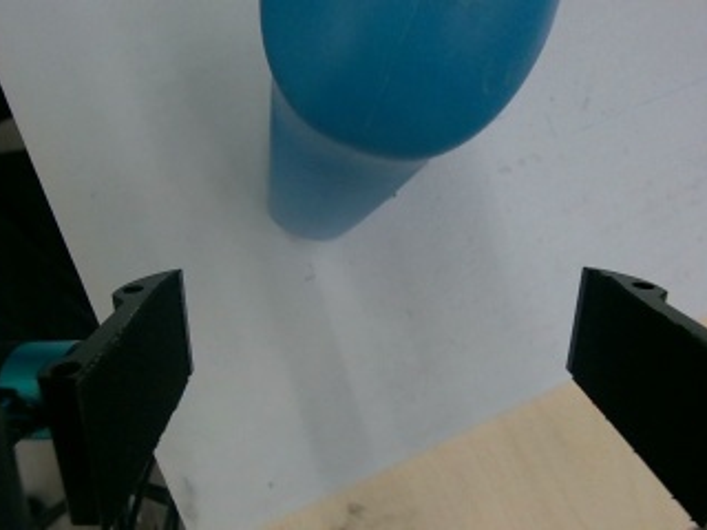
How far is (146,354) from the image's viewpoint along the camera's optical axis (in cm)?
8.1

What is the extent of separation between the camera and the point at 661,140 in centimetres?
27.9

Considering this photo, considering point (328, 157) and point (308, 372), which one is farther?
point (308, 372)

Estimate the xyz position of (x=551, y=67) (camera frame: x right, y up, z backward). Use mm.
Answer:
(108, 109, -268)

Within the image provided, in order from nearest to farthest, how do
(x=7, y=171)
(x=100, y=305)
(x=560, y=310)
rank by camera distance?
(x=100, y=305), (x=560, y=310), (x=7, y=171)

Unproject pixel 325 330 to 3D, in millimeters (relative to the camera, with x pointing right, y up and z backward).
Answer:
(-14, -33, -240)

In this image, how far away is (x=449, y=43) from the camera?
0.072 metres

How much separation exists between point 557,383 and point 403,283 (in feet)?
0.329

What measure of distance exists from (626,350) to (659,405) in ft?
0.036

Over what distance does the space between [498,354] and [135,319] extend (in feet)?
0.703

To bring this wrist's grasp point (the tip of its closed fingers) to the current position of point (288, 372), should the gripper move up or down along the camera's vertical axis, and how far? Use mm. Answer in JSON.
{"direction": "down", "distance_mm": 47}

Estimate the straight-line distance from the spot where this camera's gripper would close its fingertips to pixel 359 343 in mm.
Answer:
135

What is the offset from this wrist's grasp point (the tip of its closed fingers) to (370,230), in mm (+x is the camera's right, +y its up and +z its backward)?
(5, 24, -133)

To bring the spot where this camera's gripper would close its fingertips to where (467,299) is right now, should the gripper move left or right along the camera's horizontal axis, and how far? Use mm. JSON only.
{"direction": "right", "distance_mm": 56}

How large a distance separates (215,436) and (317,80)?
0.655 feet

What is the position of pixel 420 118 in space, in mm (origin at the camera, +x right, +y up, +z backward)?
(11, 24, -79)

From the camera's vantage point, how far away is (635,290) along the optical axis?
8.5 centimetres

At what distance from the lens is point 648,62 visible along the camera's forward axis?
279mm

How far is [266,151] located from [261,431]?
13.8 cm

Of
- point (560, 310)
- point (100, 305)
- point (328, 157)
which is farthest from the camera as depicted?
point (560, 310)

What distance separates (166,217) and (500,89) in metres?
0.187

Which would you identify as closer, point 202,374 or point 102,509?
point 102,509

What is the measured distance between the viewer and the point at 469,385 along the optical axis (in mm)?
253

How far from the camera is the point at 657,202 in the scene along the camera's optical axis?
10.93 inches

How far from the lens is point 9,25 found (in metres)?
0.215

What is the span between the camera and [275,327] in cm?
23.6
